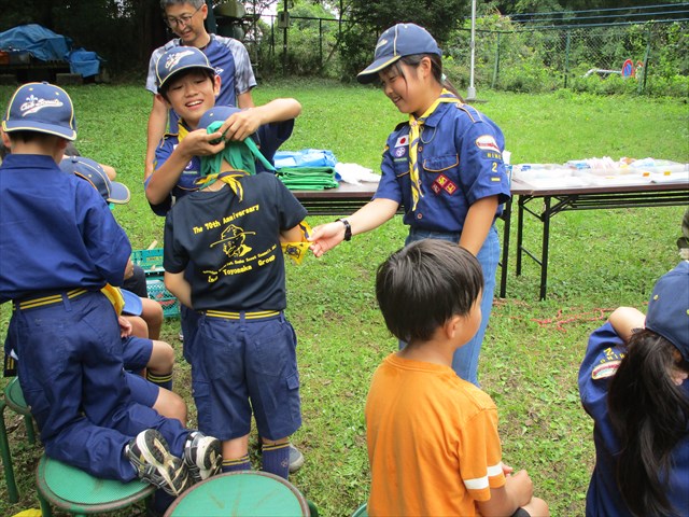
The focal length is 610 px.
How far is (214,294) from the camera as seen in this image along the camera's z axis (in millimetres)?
2234

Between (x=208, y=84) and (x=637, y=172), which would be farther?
(x=637, y=172)

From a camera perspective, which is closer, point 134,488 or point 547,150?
point 134,488

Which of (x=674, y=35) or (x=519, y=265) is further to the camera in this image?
(x=674, y=35)

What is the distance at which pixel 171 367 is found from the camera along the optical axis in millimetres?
3082

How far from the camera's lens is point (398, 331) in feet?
5.59

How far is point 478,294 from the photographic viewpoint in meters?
1.69

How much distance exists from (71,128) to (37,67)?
50.9ft

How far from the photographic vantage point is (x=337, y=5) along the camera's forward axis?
2212 centimetres

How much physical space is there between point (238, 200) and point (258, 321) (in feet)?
1.48

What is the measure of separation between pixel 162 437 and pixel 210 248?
0.70 metres

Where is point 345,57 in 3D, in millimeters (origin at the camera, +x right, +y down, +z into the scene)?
(17, -6221, 18906)

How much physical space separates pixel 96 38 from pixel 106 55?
1.81 ft

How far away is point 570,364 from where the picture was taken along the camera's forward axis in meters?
3.99

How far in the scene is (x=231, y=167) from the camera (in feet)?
7.29

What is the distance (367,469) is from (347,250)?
324 centimetres

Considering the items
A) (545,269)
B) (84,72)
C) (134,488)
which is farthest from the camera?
(84,72)

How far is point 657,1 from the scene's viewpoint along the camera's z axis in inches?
1019

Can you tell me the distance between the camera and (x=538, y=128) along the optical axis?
1112 cm

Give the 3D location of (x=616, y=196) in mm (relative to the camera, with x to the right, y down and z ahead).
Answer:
(2215, -504, 4973)

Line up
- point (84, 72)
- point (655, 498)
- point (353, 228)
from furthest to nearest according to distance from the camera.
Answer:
point (84, 72)
point (353, 228)
point (655, 498)

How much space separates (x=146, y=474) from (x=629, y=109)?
13344mm

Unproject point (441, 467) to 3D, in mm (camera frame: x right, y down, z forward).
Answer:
(251, 539, 1570)
